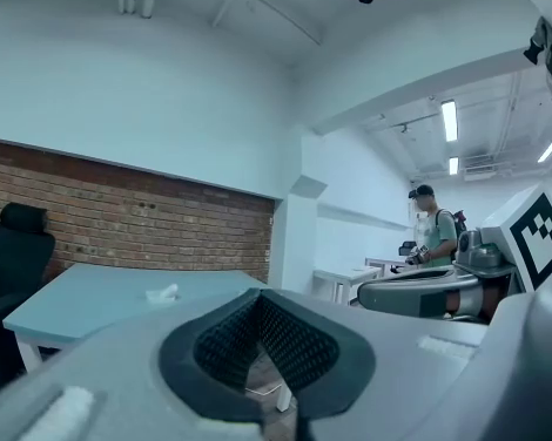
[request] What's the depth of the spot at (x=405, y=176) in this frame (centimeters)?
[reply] 474.8cm.
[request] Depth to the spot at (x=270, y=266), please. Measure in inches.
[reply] 64.4in.
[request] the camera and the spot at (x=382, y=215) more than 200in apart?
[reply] No.
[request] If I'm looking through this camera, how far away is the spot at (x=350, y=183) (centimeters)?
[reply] 236.5cm.
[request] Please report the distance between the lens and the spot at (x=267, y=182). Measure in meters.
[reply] 1.478m.
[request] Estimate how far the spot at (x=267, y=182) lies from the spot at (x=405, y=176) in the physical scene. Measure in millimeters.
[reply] 5309mm.
